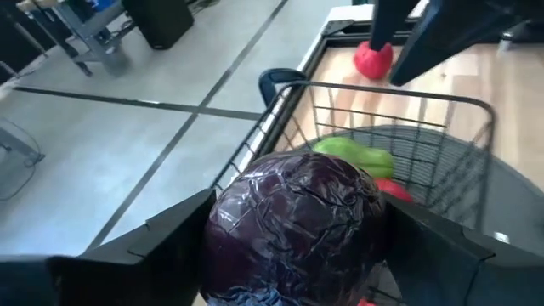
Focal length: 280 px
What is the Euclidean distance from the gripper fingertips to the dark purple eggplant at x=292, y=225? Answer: approximately 3.6cm
